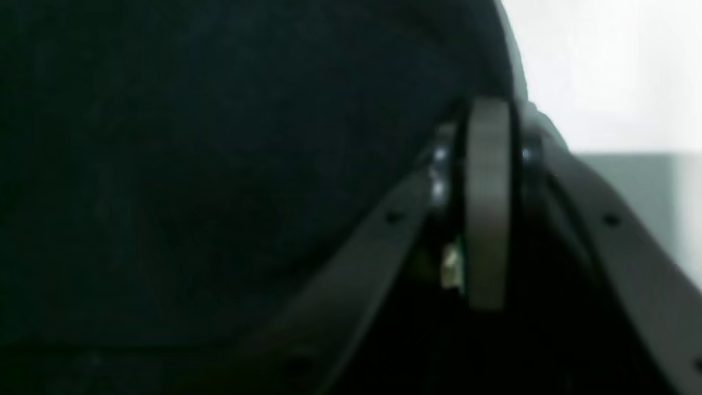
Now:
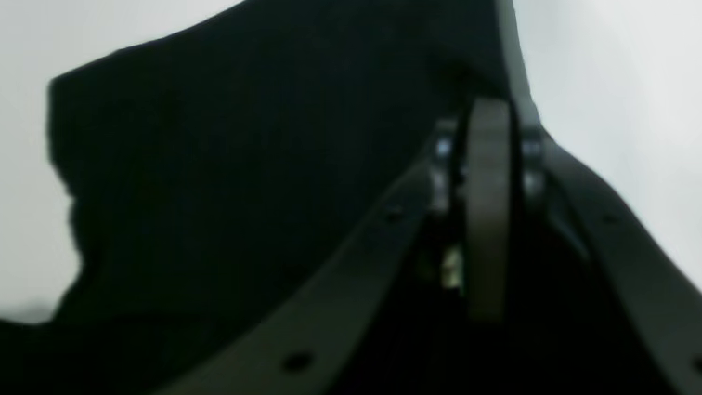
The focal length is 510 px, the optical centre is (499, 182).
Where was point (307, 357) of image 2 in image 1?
on the gripper
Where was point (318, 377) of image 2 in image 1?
on the gripper
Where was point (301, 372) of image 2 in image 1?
on the gripper
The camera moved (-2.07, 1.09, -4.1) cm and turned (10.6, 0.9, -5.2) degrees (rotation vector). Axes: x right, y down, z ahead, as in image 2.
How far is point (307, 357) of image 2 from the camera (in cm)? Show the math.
Same point in image 1: it moves with the camera, so can't triangulate
Depth by eye ≈ 5.8 cm
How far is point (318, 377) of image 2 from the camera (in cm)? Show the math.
Same point in image 1: it moves with the camera, so can't triangulate
Depth by eye ≈ 5.5 cm
